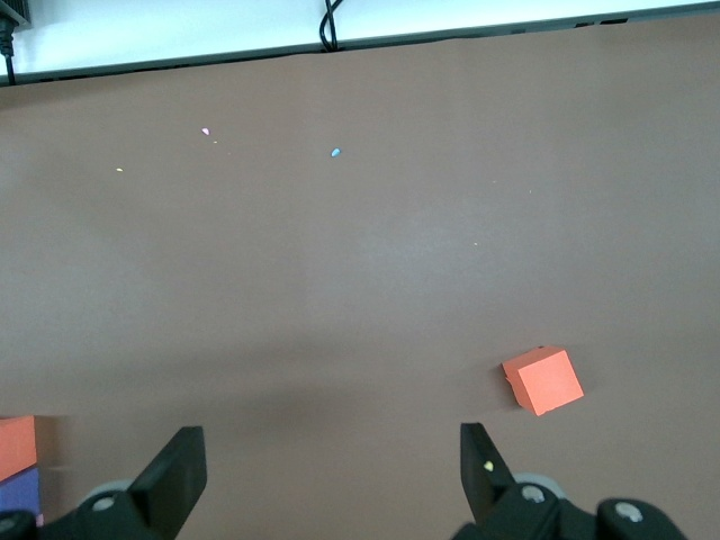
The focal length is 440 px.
[request] Would a move to the left bring the gripper in line with the orange block at (541, 376)?
[reply] Nope
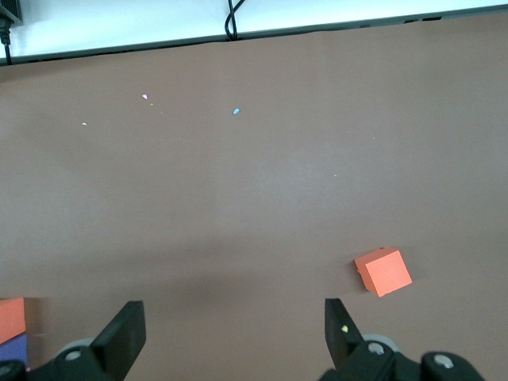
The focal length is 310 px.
[request] Would a move to the left bring the gripper in line with the orange block at (382, 267)?
[reply] Nope
